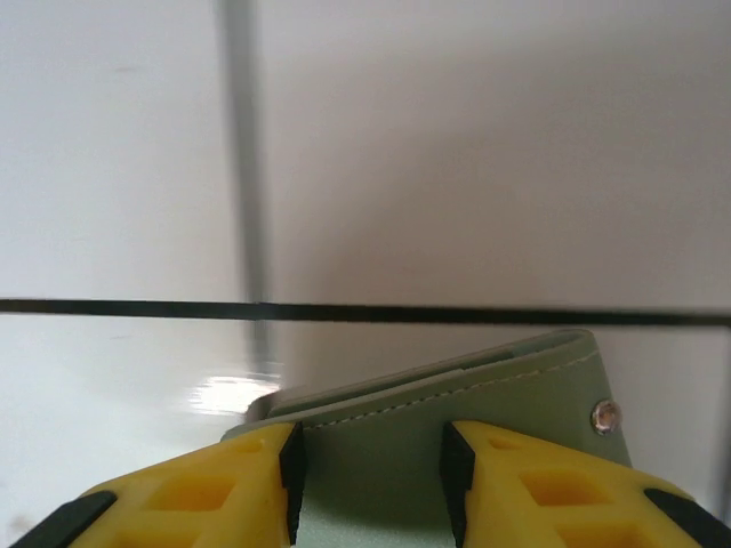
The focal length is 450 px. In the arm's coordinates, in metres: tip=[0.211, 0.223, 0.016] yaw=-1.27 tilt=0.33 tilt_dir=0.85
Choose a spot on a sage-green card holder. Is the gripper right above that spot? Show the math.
Sage-green card holder: pixel (514, 394)
Spot straight below the gripper: (375, 445)
Error right in the picture ≈ 0.027 m
Error up in the picture ≈ 0.013 m
Picture right, in the arm's axes = (cos(yaw), sin(yaw)) = (cos(-1.27), sin(-1.27)) = (0.296, -0.955)
Picture up, in the arm's axes = (-sin(yaw), cos(yaw)) = (0.955, 0.296)
Move = error right × picture right + error up × picture up = 0.027 × (0.296, -0.955) + 0.013 × (0.955, 0.296) = (0.020, -0.022) m
Goal = tip + move = (0.211, 0.223) + (0.020, -0.022) = (0.231, 0.201) m
Distance to move = √(0.020² + (-0.022)²) = 0.030 m
Lined up (within 0.02 m)? 0.030 ≥ 0.02, so no
